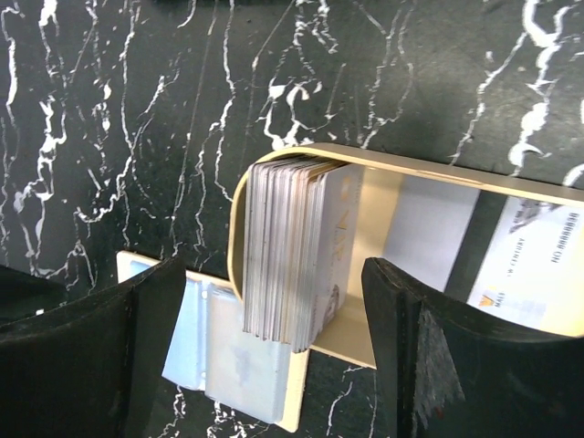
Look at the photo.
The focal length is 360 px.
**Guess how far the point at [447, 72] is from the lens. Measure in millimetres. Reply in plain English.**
The distance from the camera to the point at [447, 72] comes out to 168 mm.

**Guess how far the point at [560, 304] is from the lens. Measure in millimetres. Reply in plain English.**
The distance from the camera to the point at [560, 304] comes out to 173 mm.

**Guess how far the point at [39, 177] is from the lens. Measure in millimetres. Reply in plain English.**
The distance from the camera to the point at [39, 177] comes out to 288 mm.

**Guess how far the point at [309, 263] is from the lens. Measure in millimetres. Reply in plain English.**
The distance from the camera to the point at [309, 263] comes out to 155 mm.

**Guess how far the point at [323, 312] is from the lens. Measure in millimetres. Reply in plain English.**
The distance from the camera to the point at [323, 312] comes out to 182 mm.

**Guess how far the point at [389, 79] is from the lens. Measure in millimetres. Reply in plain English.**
The distance from the camera to the point at [389, 79] comes out to 178 mm.

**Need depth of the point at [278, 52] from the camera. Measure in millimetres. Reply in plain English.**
The point at [278, 52] appears at a camera distance of 193 mm.

